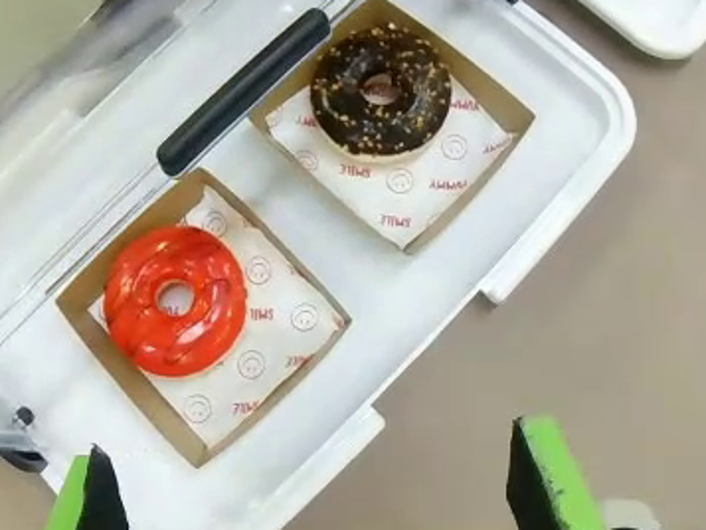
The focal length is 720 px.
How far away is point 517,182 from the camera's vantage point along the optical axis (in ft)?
1.530

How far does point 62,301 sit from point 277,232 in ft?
0.483

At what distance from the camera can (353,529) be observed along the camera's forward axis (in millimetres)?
433

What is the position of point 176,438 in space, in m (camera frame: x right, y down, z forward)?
(-0.107, 0.108, 0.424)

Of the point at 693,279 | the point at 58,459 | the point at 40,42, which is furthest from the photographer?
the point at 40,42

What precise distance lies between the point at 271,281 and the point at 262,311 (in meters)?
0.020

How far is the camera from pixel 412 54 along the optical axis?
461 mm

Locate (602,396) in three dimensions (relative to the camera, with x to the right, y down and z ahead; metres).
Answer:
(0.166, 0.086, 0.451)

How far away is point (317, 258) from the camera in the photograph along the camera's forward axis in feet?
1.510

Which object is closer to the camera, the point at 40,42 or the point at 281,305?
the point at 281,305

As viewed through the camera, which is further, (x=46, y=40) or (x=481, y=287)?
(x=46, y=40)

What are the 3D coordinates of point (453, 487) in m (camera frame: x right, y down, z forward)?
(0.066, 0.140, 0.438)

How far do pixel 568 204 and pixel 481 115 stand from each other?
0.272ft

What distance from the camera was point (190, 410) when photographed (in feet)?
1.439

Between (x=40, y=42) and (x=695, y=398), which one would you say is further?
(x=40, y=42)

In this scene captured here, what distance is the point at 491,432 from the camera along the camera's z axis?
1.463ft

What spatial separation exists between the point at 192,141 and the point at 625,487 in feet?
1.162

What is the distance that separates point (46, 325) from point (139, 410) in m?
0.091

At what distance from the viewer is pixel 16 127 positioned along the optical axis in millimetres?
350

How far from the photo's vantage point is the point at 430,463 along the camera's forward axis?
1.449ft

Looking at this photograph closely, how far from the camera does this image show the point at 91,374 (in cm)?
44.0

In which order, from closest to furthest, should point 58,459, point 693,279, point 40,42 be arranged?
point 58,459, point 693,279, point 40,42

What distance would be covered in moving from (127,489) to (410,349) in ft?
0.654
